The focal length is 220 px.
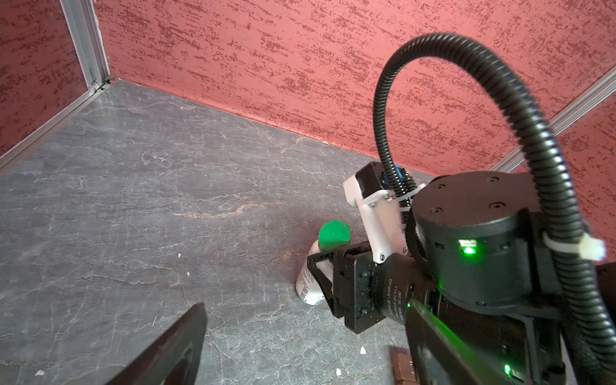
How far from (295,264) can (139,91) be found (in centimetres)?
49.2

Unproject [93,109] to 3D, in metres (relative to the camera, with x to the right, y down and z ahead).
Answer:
(-0.397, -0.142, 0.404)

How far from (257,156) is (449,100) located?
53.2cm

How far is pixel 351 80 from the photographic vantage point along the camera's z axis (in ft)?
1.764

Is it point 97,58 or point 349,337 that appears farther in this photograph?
point 97,58

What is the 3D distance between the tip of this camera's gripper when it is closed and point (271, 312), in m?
0.237

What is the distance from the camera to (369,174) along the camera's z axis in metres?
0.219

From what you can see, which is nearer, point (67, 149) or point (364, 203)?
point (364, 203)

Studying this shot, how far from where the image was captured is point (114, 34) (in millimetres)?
455

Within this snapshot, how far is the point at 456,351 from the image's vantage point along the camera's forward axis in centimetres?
6.6

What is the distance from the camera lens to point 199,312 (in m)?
0.089

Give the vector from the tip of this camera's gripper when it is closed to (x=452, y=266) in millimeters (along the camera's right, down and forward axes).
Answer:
(78, -14, 20)

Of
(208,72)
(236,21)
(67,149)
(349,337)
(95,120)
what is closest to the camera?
(349,337)

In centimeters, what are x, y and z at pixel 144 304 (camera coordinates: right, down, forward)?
(-19.1, 12.5, 25.6)

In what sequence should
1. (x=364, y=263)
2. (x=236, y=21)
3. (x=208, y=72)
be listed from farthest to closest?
1. (x=208, y=72)
2. (x=236, y=21)
3. (x=364, y=263)

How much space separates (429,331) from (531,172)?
0.066 metres

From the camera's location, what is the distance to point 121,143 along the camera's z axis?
0.382m

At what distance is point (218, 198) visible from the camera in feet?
1.260

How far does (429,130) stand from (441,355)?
2.306ft

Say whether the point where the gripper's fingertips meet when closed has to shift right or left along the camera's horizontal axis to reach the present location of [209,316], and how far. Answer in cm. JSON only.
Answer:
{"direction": "left", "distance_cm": 12.0}

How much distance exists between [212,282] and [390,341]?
11.08 inches

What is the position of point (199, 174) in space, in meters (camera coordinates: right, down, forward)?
(-0.198, -0.029, 0.402)

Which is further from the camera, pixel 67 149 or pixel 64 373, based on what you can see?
pixel 67 149

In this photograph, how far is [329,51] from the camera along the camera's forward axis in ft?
1.607

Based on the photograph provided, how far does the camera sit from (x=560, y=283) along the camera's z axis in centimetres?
9.3

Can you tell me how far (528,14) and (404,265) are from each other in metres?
0.625

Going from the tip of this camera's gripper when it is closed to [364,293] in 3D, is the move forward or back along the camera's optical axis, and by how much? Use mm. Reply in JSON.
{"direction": "forward", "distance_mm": 102}
